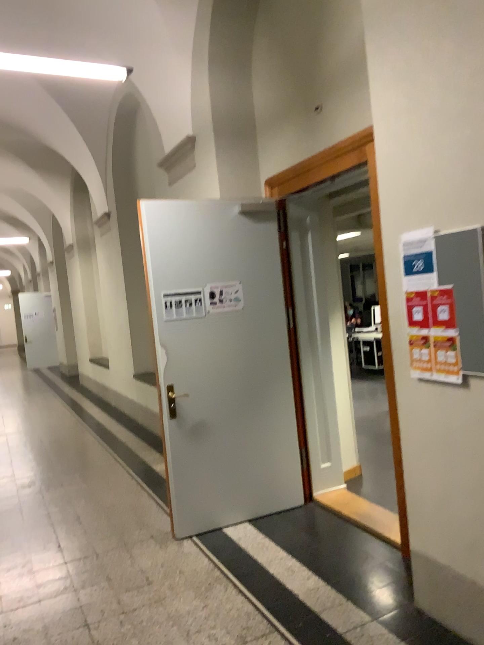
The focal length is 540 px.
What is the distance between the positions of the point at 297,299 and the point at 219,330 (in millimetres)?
675

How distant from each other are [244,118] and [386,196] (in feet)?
7.20

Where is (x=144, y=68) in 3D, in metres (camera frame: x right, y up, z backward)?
(-0.84, 2.14, -4.63)

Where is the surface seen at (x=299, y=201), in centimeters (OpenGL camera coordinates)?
(46, 89, -419)

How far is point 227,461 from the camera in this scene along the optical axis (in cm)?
385

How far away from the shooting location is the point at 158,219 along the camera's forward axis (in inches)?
143

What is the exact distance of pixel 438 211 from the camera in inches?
90.2

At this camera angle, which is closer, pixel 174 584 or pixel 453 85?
pixel 453 85

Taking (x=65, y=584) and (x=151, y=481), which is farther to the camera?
(x=151, y=481)

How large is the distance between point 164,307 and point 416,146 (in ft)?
6.34

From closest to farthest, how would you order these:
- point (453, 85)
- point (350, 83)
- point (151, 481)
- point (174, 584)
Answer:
point (453, 85) < point (174, 584) < point (350, 83) < point (151, 481)

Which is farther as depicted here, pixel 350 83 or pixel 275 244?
pixel 275 244

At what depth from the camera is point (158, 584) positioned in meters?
3.05

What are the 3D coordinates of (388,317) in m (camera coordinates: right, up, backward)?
(0.73, -0.01, -2.64)

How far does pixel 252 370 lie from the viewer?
3.93 meters

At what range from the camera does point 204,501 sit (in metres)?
3.78

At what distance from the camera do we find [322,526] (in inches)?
140

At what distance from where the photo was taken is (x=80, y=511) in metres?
4.24

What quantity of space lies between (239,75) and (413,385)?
9.76 ft

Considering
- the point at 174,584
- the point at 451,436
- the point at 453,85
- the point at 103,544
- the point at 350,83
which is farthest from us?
the point at 103,544

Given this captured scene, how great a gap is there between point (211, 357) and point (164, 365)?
36 centimetres

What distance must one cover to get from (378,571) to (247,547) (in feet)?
2.76

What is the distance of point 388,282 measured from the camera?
261 centimetres
